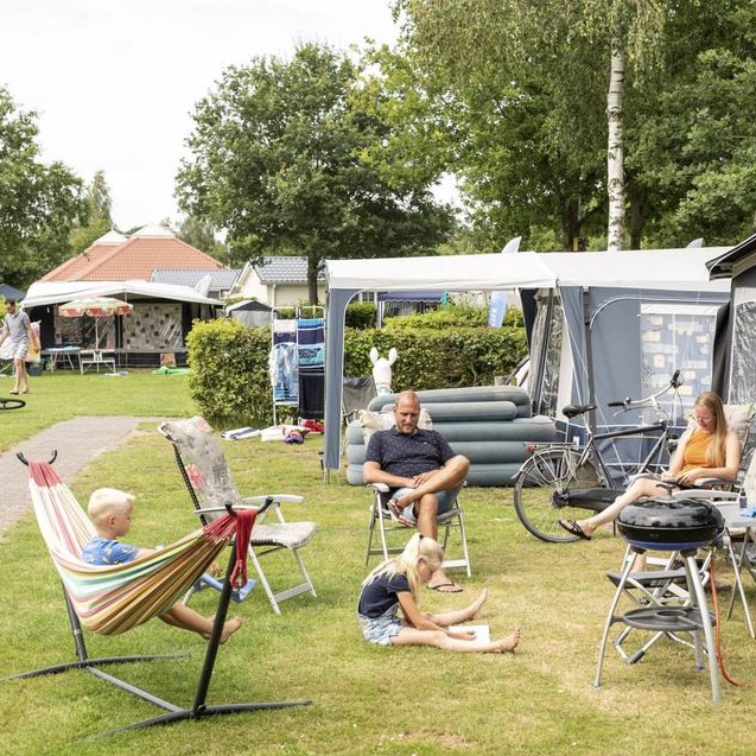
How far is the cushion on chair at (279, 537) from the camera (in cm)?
656.6
